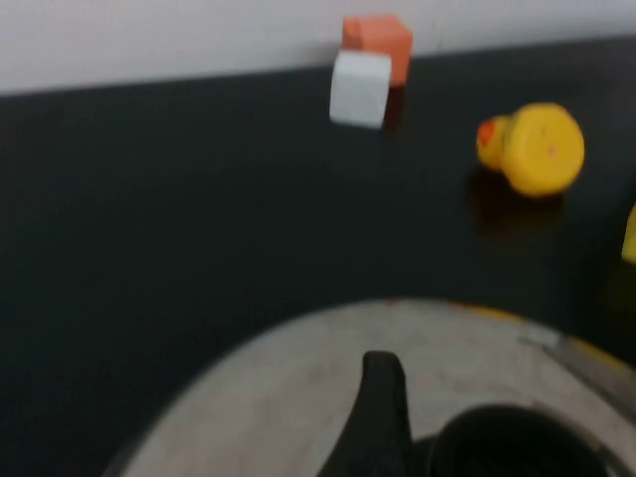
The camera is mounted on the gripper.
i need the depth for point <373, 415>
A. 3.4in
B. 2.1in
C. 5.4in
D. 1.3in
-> A
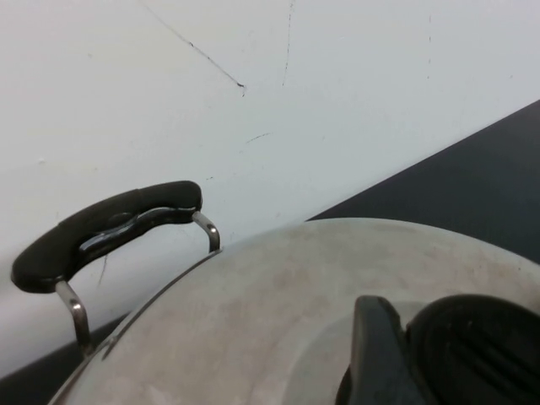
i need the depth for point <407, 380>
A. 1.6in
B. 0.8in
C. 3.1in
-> C
